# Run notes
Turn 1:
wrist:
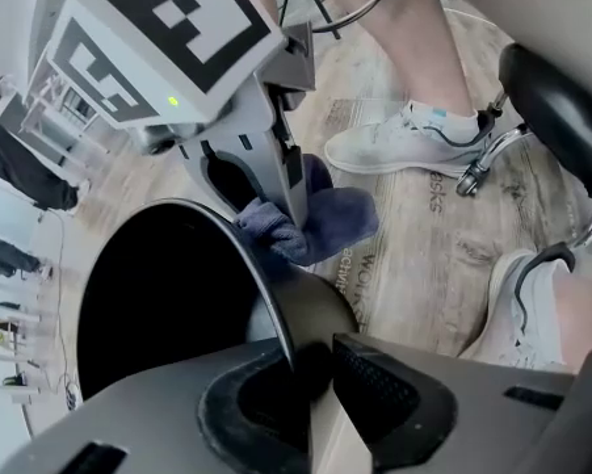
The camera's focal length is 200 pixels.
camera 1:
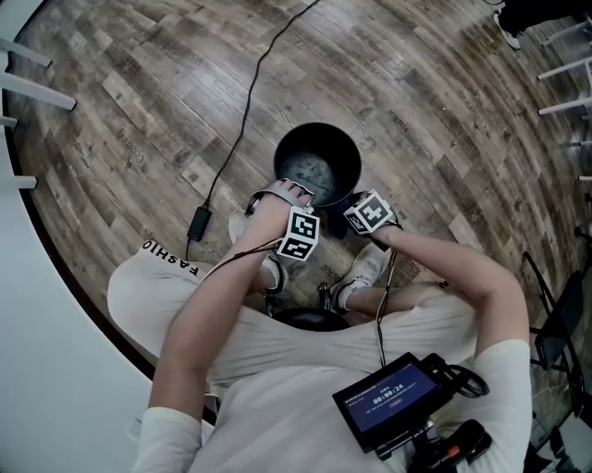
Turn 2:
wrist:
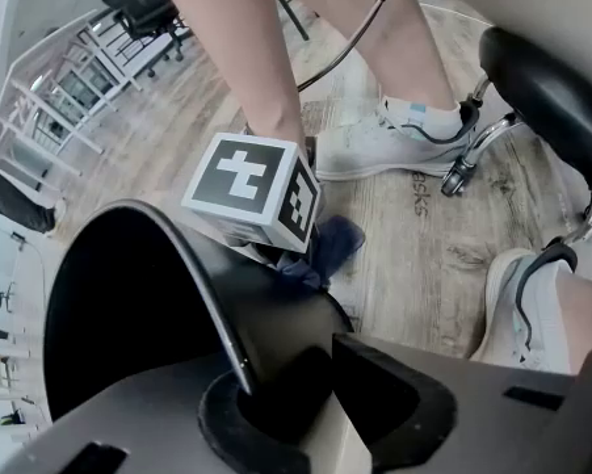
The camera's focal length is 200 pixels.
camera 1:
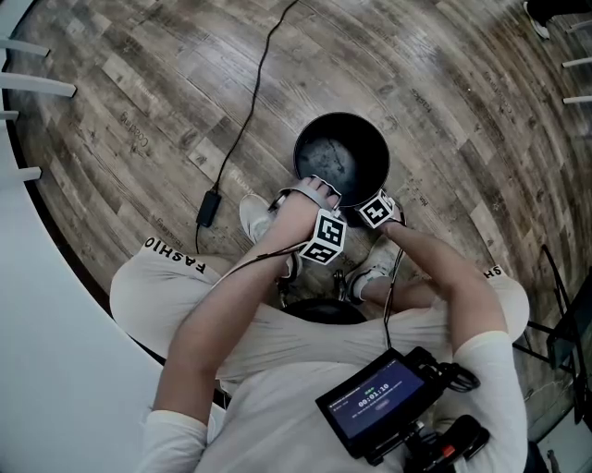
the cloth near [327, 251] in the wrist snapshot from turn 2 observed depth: 29.9 cm
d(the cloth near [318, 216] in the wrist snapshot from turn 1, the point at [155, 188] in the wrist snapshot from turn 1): 70.2 cm
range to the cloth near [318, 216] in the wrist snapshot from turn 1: 18.1 cm
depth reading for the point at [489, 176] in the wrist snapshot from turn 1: 27.1 cm
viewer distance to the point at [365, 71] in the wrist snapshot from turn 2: 44.6 cm
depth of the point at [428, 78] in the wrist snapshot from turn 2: 17.5 cm
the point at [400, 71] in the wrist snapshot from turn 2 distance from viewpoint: 18.2 cm
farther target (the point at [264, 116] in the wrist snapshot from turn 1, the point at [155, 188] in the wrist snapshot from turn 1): the point at [155, 188] in the wrist snapshot from turn 1
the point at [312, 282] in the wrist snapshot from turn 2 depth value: 25.6 cm
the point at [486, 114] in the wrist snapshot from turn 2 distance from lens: 28.4 cm
